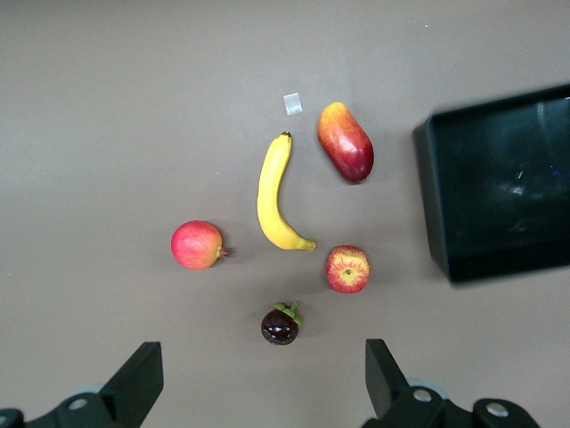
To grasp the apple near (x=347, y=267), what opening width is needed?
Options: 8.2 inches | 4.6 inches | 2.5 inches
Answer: 2.5 inches
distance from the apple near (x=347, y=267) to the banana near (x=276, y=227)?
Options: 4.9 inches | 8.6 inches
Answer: 4.9 inches
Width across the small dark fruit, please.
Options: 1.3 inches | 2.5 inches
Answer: 2.5 inches
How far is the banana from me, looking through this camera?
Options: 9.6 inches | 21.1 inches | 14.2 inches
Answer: 21.1 inches
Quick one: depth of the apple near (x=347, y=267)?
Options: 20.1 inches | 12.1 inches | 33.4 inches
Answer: 20.1 inches
